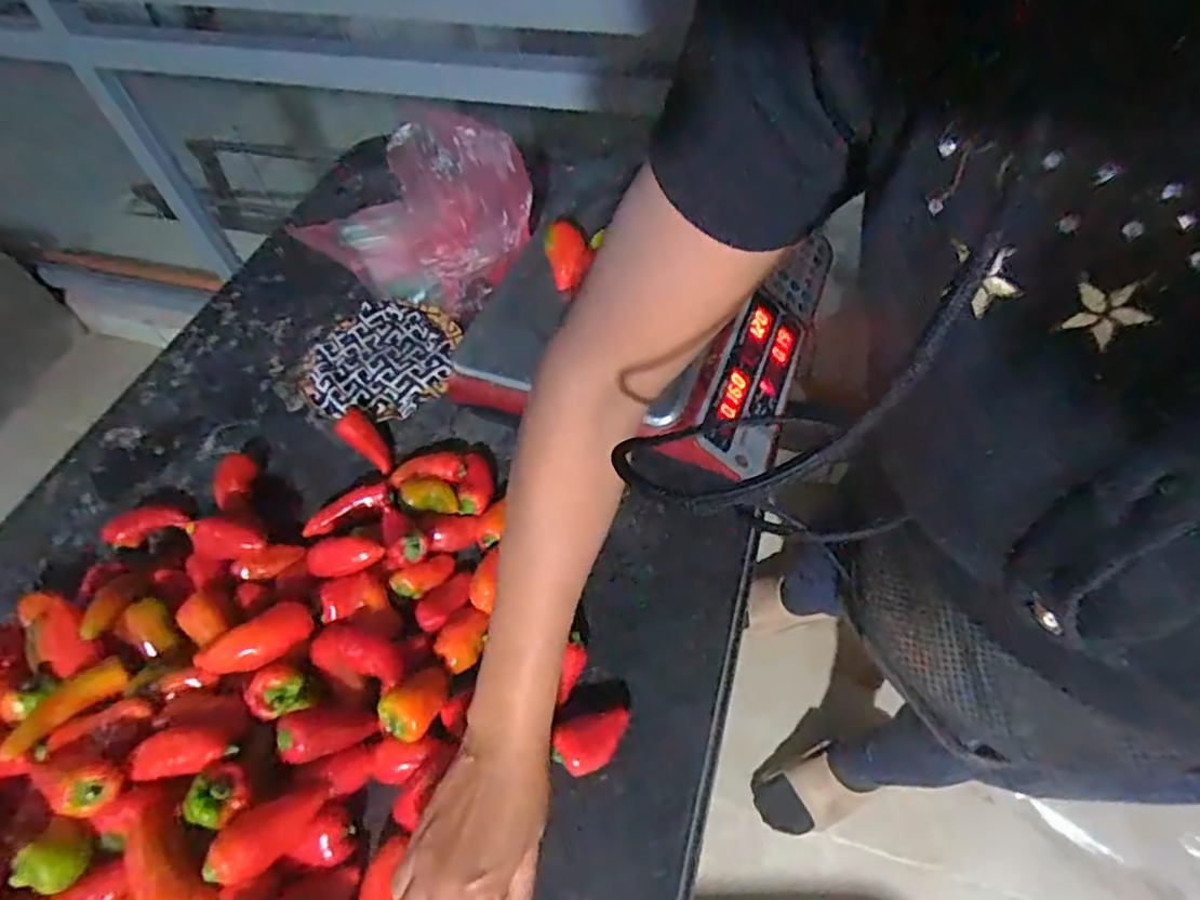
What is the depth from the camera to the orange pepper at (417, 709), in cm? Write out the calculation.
Opposite edges: (438, 665), (390, 735)
Physical size across the line of sight ≈ 6.4 cm
Size in pixels = √((438 − 390)² + (735 − 665)²) = 85 px
Focal length ≈ 650 px
Depth = focal length × physical size / size in pixels = 650 × 6.4 / 85 = 48.9 cm
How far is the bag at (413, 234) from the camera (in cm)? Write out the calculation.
Opposite edges: (489, 123), (372, 292)
Physical size across the line of sight ≈ 24.3 cm
Size in pixels = √((489 − 372)² + (292 − 123)²) = 206 px
Depth = focal length × physical size / size in pixels = 650 × 24.3 / 206 = 76.7 cm
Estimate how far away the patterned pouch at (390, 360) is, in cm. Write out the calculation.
Opposite edges: (301, 363), (453, 363)
Physical size across the line of sight ≈ 17.7 cm
Size in pixels = 453 − 301 = 152 px
Depth = focal length × physical size / size in pixels = 650 × 17.7 / 152 = 75.7 cm
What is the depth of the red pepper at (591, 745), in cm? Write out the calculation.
Opposite edges: (552, 732), (625, 732)
Physical size across the line of sight ≈ 5.6 cm
Size in pixels = 625 − 552 = 73 px
Depth = focal length × physical size / size in pixels = 650 × 5.6 / 73 = 49.9 cm
